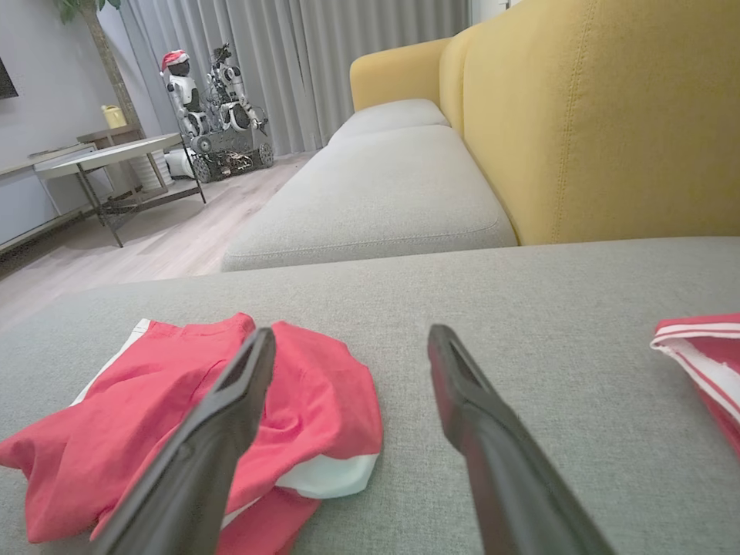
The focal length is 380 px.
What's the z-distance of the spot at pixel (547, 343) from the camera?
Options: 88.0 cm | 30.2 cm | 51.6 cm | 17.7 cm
30.2 cm
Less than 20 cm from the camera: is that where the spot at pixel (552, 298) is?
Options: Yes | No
No
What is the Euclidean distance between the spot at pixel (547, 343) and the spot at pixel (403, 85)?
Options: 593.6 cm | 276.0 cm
276.0 cm
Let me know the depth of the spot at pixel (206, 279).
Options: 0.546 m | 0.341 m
0.546 m
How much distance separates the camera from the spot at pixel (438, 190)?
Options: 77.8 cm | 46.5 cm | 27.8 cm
77.8 cm
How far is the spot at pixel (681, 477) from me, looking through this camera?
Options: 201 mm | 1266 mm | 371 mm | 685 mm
201 mm
